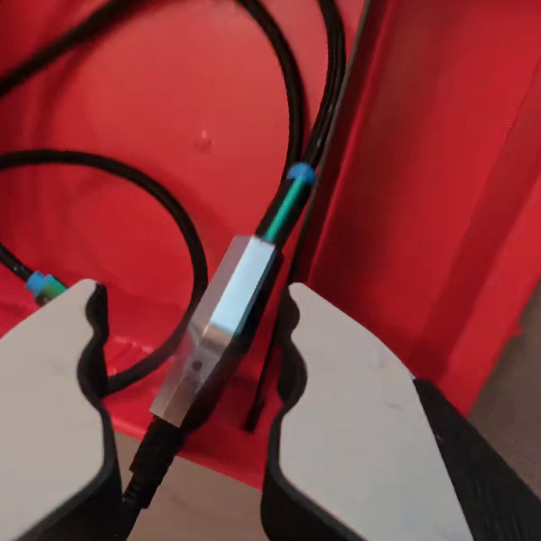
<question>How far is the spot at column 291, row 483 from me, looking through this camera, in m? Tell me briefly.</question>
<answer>The camera sees the spot at column 291, row 483 at a depth of 0.069m.</answer>
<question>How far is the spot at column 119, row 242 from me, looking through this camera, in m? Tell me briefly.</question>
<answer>The camera sees the spot at column 119, row 242 at a depth of 0.267m.</answer>
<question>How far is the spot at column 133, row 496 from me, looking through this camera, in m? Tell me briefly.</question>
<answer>The camera sees the spot at column 133, row 496 at a depth of 0.142m.</answer>
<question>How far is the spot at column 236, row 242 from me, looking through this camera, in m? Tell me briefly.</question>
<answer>The camera sees the spot at column 236, row 242 at a depth of 0.141m.</answer>
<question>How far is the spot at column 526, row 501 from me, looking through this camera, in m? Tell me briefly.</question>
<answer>The camera sees the spot at column 526, row 501 at a depth of 0.073m.</answer>
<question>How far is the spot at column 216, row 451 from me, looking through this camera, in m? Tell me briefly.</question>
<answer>The camera sees the spot at column 216, row 451 at a depth of 0.174m.</answer>
